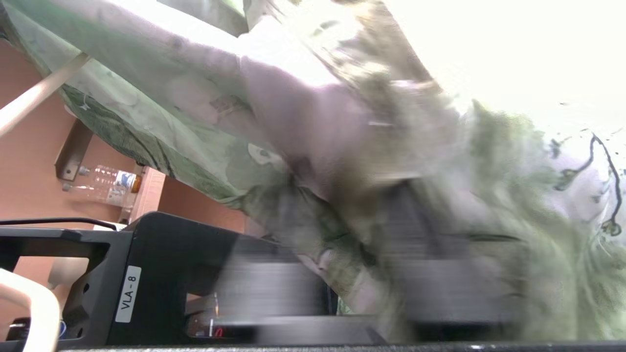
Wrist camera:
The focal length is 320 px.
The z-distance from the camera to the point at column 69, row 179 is 1.23 m.
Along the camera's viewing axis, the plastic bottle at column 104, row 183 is 1.22 m out.
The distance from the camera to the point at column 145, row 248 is 0.26 m.
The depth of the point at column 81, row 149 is 1.31 m.
